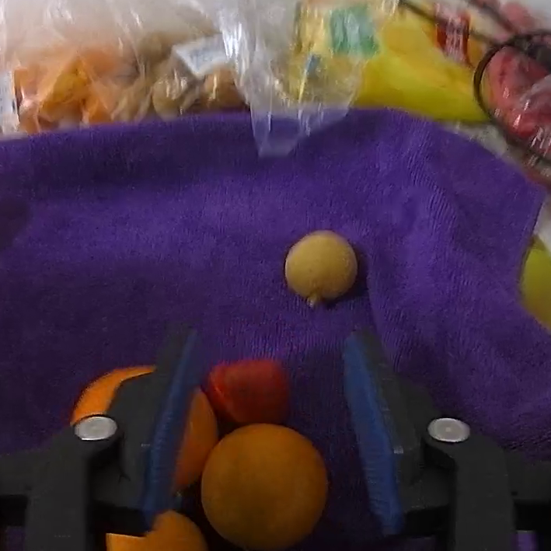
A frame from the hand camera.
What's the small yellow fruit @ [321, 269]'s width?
About 2.6 cm
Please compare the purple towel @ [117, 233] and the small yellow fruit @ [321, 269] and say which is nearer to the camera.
The small yellow fruit
